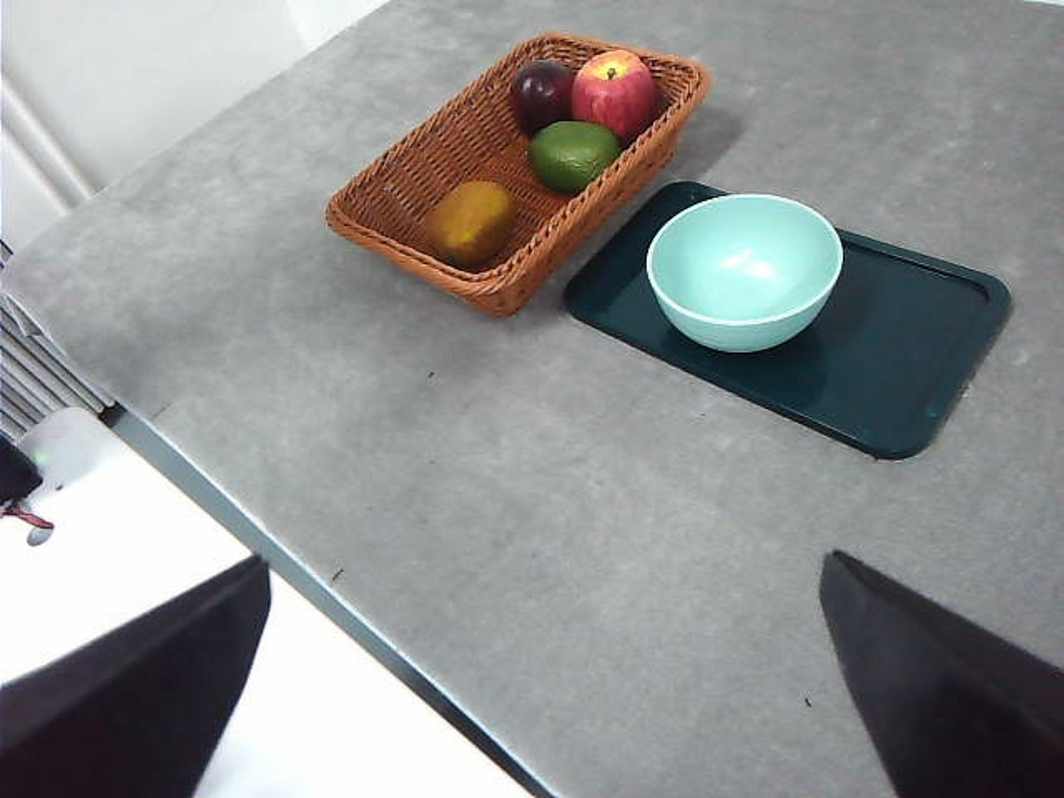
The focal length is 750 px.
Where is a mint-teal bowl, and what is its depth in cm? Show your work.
Location: (743, 271)
Edge pixels: (662, 312), (833, 226)
Size in the image = √((833 - 662)² + (312 - 226)²) = 191 px
Real size ≈ 12.2 cm
Distance from the camera = focal length · real size / size in the image = 750 · 12.2 / 191 = 47.9 cm
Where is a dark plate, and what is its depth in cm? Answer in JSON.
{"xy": [915, 356], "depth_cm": 47.2}
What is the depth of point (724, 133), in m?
0.65
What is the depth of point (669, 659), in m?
0.39
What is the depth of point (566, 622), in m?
0.41
